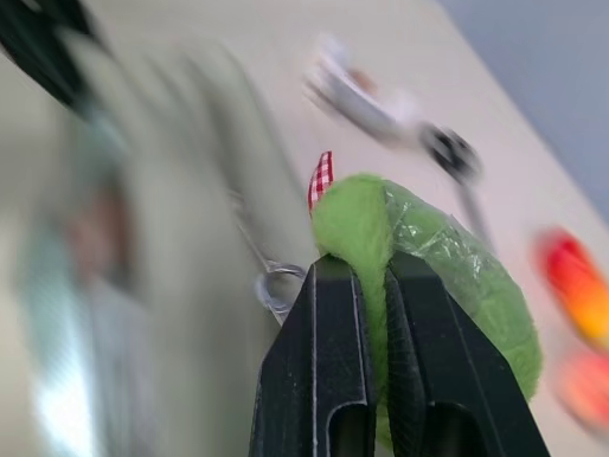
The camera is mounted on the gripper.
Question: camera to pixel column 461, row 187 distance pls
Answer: ~50.4 cm.

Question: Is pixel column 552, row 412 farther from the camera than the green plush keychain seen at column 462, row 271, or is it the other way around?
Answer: Pixel column 552, row 412.

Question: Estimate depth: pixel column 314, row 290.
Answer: ~7.5 cm.

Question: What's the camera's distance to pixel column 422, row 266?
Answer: ~8.2 cm.

